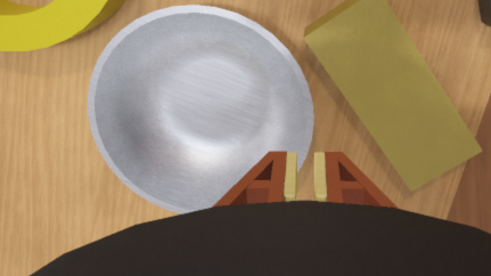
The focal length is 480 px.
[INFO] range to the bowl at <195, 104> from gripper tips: 0.125 m.
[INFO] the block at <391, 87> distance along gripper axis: 0.091 m.
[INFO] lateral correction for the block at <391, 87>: Right.
